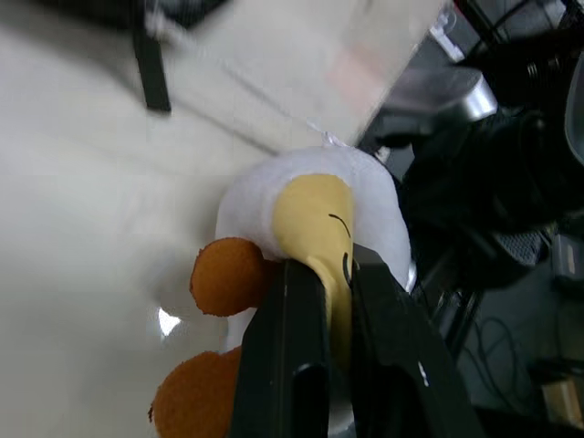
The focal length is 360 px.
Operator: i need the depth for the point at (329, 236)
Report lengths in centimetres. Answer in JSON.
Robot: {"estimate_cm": 7.6}
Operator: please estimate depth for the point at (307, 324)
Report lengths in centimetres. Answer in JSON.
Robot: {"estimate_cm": 6.3}
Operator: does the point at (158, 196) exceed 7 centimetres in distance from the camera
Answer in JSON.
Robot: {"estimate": true}
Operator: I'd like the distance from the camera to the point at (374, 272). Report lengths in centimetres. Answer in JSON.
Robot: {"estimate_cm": 7.4}
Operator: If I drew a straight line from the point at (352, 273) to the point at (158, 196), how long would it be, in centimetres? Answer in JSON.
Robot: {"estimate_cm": 10.2}
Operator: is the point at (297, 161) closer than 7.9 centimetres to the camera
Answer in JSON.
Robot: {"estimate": false}
